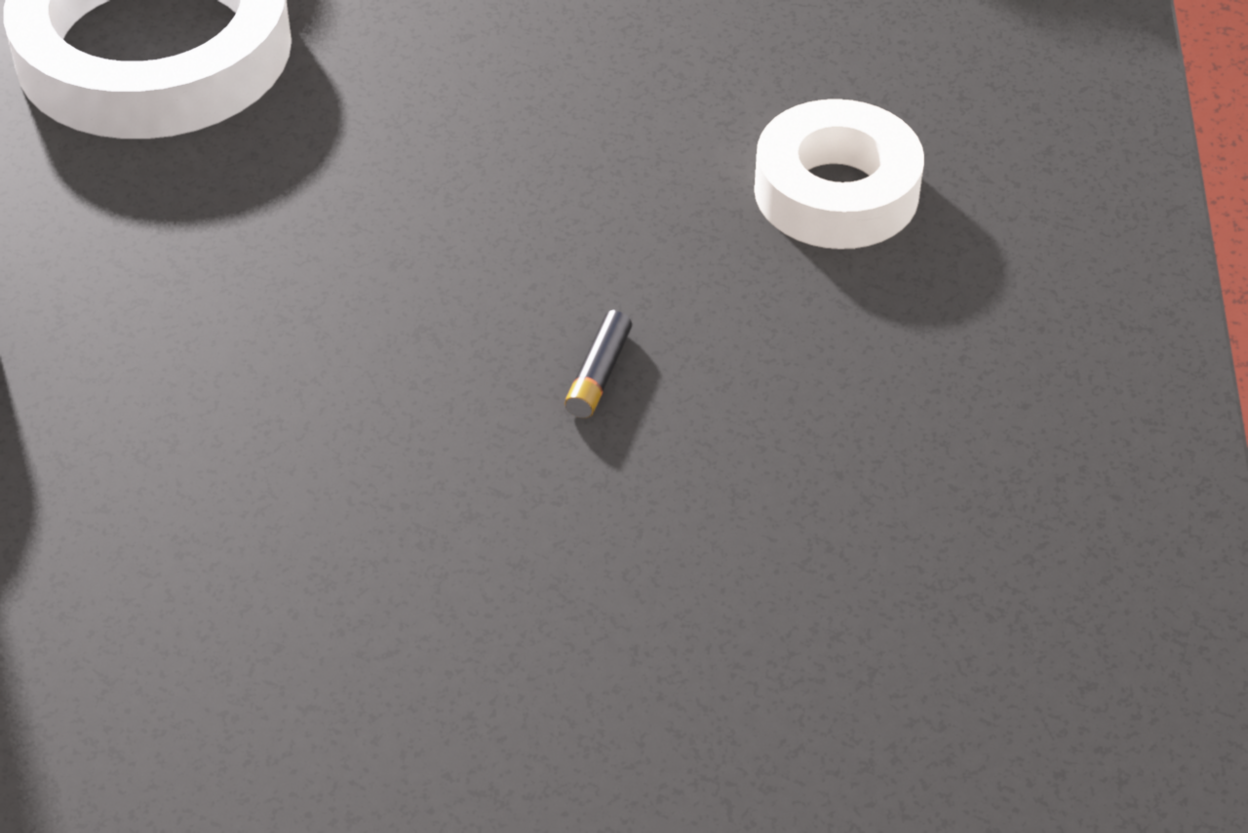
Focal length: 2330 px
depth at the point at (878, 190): 85.5 cm
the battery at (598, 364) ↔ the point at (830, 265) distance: 10.4 cm
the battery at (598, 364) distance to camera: 80.8 cm
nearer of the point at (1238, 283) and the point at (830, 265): The point at (830, 265)
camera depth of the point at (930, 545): 76.8 cm
